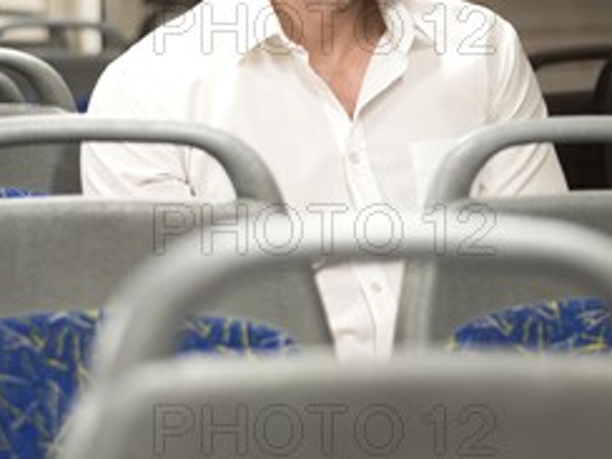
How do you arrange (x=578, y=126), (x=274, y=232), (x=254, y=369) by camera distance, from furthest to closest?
(x=578, y=126) → (x=274, y=232) → (x=254, y=369)

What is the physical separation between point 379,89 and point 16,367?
985 millimetres

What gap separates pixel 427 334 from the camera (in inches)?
81.9

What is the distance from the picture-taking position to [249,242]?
1.45 metres

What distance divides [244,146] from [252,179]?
4 centimetres

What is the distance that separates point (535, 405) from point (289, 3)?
186cm

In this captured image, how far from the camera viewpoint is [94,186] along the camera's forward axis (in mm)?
2908

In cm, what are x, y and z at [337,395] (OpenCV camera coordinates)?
(2, 9, 123)

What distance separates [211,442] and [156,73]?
1.74 m

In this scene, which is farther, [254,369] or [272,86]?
[272,86]

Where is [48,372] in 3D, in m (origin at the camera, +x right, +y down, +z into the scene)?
(-0.25, 0.14, 2.09)

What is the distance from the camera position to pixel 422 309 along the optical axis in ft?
6.86

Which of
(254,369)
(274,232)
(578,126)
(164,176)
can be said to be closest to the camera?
(254,369)

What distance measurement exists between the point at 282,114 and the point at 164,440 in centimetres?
175

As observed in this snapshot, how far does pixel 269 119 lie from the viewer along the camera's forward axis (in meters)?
2.93

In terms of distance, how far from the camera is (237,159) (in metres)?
2.07

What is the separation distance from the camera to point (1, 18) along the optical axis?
22.5ft

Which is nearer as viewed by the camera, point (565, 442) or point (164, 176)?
point (565, 442)

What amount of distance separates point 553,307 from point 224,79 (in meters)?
0.88

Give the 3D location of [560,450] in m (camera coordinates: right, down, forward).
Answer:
(0.15, 0.13, 1.25)

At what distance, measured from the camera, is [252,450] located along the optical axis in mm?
1231

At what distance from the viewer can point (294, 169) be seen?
9.56 feet

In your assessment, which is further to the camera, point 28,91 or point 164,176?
point 28,91
